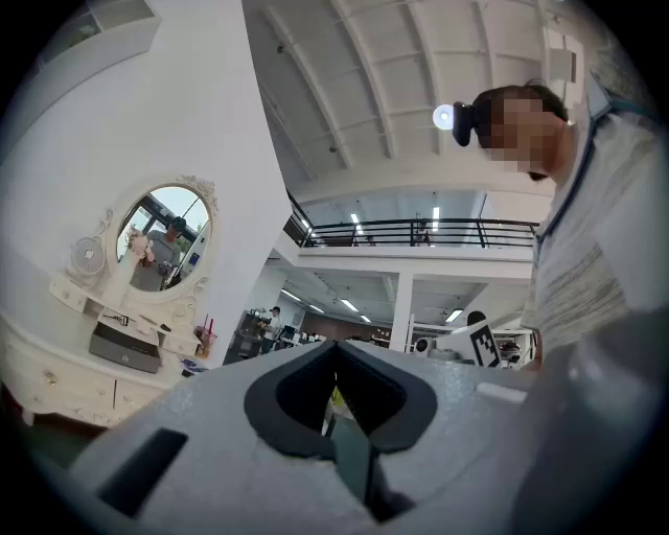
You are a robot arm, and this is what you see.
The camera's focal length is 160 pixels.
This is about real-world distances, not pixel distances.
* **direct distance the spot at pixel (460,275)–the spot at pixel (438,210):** 9.5 feet.
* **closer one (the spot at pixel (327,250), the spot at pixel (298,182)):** The spot at pixel (327,250).
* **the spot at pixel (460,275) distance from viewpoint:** 7.2 feet.
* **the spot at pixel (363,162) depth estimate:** 15.2 feet.
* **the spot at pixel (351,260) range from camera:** 10.2 feet.
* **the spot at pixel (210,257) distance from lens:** 2.5 feet.
